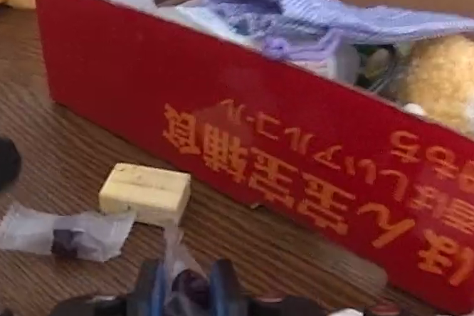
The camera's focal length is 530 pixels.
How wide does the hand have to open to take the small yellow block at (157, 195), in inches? A grasp on the small yellow block at (157, 195) requires a jaw opening of about 0.9 in.
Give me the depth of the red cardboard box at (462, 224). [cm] The red cardboard box at (462, 224) sits 14.3 cm from the camera.
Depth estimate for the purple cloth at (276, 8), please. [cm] The purple cloth at (276, 8) appears at a camera distance of 20.1 cm.
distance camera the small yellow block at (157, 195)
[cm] The camera sees the small yellow block at (157, 195) at a depth of 20.2 cm.
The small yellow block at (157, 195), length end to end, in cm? The longest measurement of the small yellow block at (157, 195) is around 3.3 cm.
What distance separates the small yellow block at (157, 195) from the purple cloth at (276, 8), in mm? A string stretched from the small yellow block at (157, 195) to the purple cloth at (276, 8) would measure 86 mm.
